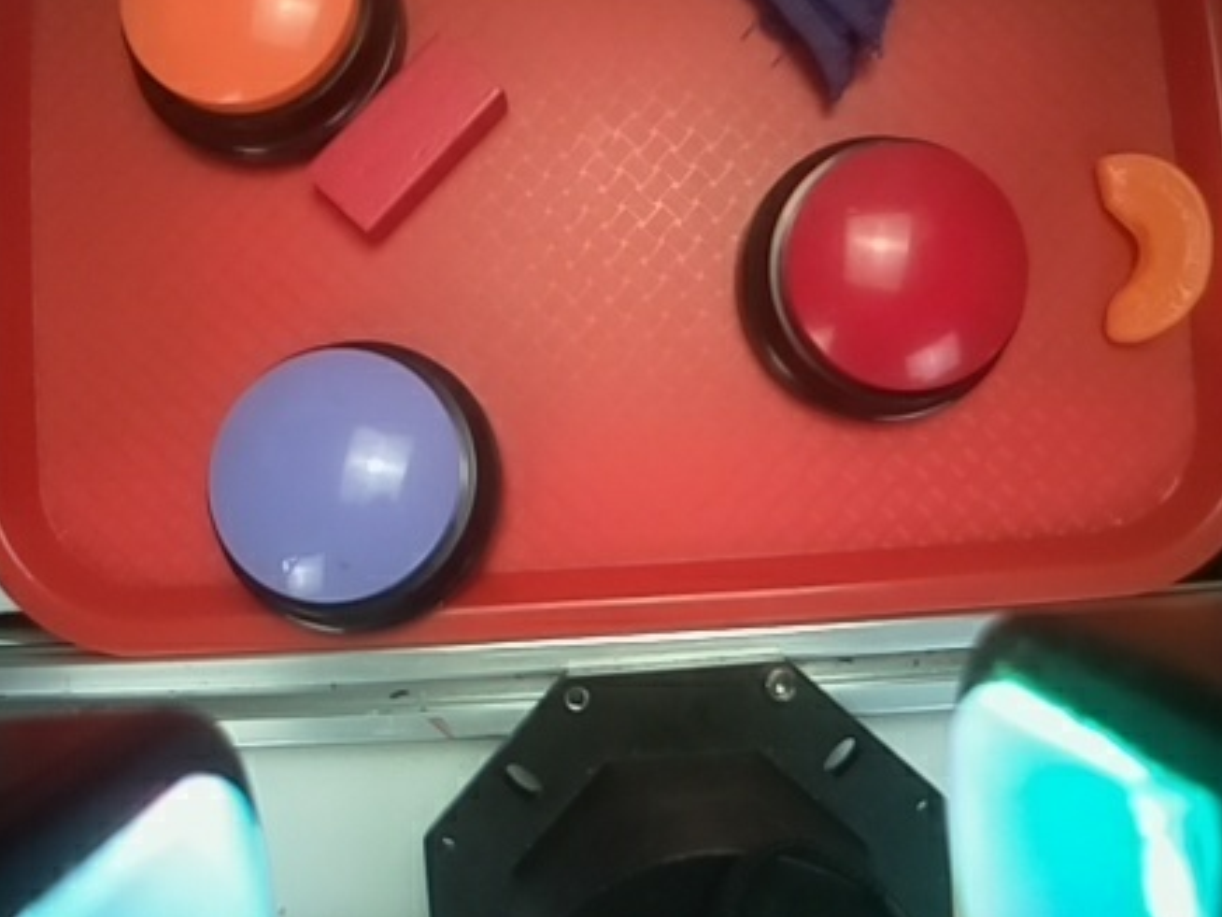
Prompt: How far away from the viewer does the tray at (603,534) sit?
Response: It's 29.3 centimeters away.

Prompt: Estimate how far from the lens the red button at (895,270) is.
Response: About 26.2 centimeters.

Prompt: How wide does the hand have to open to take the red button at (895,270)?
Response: I'd say 7.6 centimeters.

